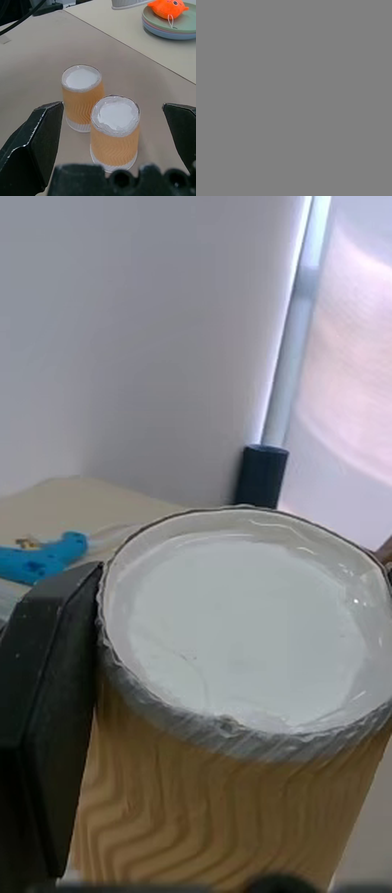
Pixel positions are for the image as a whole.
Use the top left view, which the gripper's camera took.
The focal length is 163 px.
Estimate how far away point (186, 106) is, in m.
0.083
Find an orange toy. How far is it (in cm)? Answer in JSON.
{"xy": [166, 8], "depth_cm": 44.7}
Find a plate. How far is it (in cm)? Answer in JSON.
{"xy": [180, 24], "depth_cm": 45.7}
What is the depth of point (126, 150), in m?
0.174
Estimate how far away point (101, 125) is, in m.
0.158
